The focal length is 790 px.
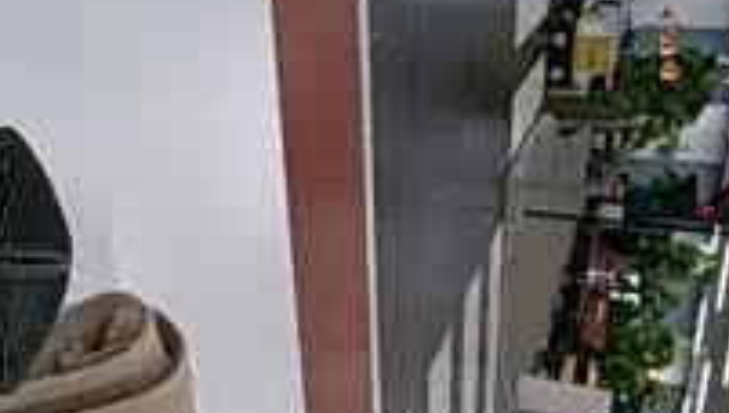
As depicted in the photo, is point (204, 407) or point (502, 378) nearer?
point (204, 407)

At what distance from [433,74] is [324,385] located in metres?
1.939

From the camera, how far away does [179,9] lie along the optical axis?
0.415 m

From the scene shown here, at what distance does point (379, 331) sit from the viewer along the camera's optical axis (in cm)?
369.5

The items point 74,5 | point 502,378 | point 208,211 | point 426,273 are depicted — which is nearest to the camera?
point 74,5

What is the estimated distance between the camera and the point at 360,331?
3411mm

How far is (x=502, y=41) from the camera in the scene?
20.319ft

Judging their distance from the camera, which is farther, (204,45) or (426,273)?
(426,273)

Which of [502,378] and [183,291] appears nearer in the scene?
[183,291]

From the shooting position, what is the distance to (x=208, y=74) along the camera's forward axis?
446 millimetres

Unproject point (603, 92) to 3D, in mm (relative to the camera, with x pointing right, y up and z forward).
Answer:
(2616, 1239, 8849)

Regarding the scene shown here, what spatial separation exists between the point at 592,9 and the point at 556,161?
170.0 centimetres

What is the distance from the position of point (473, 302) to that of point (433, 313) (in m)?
1.203

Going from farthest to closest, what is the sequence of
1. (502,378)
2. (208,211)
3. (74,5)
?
(502,378), (208,211), (74,5)

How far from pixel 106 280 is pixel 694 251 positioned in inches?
560.71

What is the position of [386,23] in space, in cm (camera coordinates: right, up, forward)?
(8.7, 77.2, 340.7)

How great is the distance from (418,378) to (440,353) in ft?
1.765

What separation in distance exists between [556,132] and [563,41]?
0.991 m

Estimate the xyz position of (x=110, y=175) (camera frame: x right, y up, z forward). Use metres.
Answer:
(-0.122, 0.014, 0.375)

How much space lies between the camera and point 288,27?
245.4 centimetres

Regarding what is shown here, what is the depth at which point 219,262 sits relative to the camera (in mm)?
481

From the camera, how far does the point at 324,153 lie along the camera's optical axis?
9.290 ft

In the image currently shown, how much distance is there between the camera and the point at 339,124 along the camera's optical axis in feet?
9.737
